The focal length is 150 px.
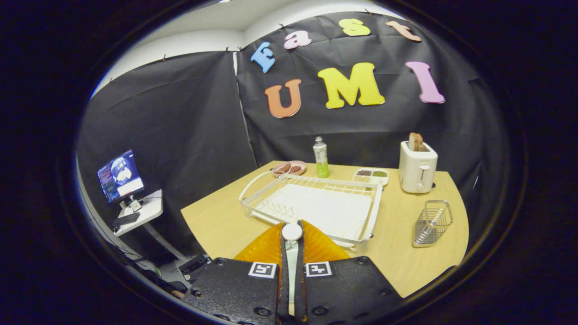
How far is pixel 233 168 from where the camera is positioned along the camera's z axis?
40.61 inches

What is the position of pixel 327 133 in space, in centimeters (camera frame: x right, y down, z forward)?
(20.0, -21.7, 81.5)

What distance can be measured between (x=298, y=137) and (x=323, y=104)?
0.29m

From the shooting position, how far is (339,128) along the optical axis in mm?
764

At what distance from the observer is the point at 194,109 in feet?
2.32

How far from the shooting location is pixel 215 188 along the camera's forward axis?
3.041 feet

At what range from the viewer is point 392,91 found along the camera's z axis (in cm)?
50.1

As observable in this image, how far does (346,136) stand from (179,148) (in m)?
1.00

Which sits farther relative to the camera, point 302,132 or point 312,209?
point 302,132

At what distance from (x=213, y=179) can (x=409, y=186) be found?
1104 millimetres

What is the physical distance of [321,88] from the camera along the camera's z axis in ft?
2.34

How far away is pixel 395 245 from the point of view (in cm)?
22.4

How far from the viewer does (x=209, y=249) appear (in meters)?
0.29

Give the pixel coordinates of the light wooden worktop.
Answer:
[217, 221]

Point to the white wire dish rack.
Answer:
[316, 205]

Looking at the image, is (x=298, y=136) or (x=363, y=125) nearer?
(x=363, y=125)

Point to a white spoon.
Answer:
[291,234]

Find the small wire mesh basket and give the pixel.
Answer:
(432, 223)

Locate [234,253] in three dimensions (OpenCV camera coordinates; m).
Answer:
(-0.152, 0.258, 0.288)

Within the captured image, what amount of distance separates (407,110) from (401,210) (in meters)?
0.55

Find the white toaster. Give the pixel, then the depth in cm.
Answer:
[417, 169], 35.4 cm

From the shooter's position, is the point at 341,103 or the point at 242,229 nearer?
the point at 242,229
